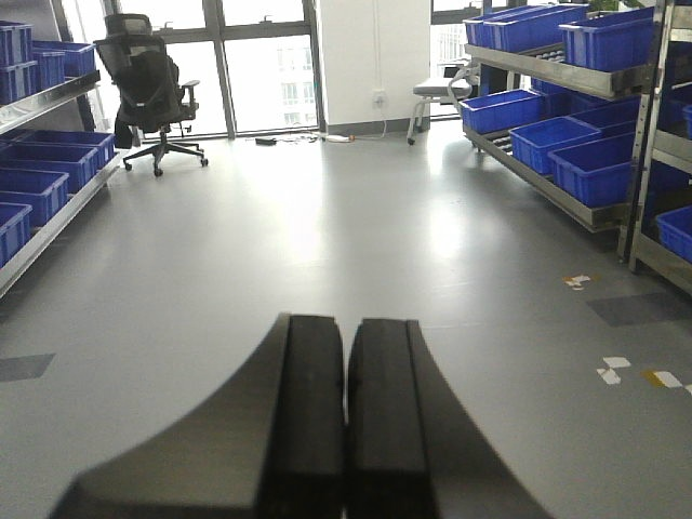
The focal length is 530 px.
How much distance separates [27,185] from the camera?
8.944 feet

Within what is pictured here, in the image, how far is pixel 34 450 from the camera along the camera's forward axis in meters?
1.465

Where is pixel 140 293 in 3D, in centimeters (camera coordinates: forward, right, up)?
(225.4, -80.7, -24.3)

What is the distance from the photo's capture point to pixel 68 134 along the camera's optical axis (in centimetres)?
352.8

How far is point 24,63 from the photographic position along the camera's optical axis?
240.8 centimetres

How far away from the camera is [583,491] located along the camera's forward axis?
1220 millimetres

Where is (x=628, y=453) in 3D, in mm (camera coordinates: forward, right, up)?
(1305, 712, -526)

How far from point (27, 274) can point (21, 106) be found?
765mm

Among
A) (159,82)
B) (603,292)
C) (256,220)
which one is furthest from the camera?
(159,82)

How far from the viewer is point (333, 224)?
9.199 feet

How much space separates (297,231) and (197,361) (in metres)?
1.090

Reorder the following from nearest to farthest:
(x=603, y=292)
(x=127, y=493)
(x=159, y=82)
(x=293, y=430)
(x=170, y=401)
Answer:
1. (x=127, y=493)
2. (x=293, y=430)
3. (x=170, y=401)
4. (x=603, y=292)
5. (x=159, y=82)

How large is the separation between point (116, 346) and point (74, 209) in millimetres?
1184

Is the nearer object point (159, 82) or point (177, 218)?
point (177, 218)

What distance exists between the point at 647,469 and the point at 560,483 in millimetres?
211

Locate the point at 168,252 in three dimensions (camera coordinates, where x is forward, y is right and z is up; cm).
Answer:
(262.9, -80.5, -8.3)

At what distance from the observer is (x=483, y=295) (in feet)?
6.646

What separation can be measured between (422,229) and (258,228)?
2.797 feet

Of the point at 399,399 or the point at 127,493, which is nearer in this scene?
the point at 127,493

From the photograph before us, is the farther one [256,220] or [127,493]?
[256,220]

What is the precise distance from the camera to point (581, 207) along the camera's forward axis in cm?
222.3

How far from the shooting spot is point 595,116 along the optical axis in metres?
2.904

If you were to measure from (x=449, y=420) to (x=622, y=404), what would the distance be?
1.625 metres
